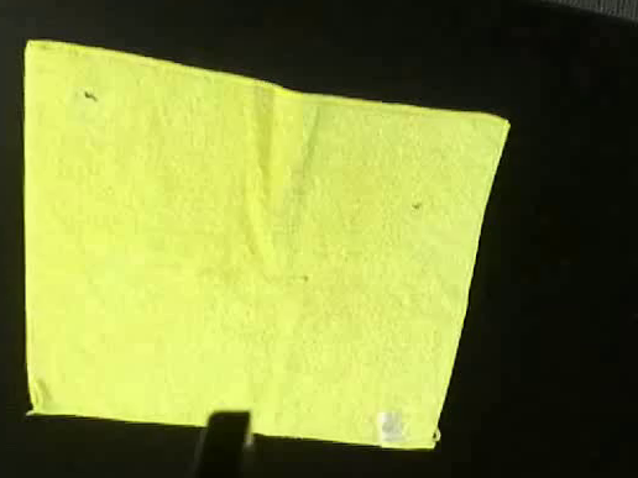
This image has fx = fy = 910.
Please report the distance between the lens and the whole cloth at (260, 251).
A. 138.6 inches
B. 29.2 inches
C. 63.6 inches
B
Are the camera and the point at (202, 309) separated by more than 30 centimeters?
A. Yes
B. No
A
